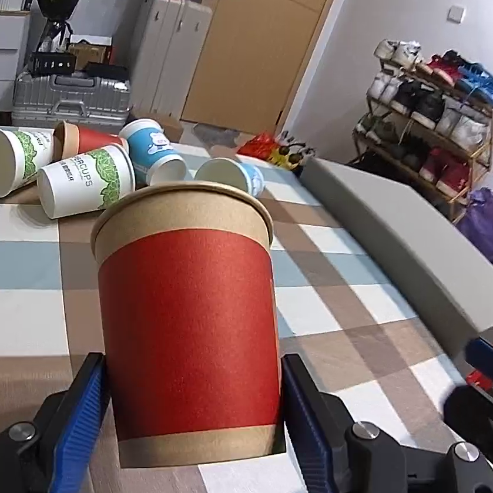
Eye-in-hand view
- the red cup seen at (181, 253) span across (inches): 2.2
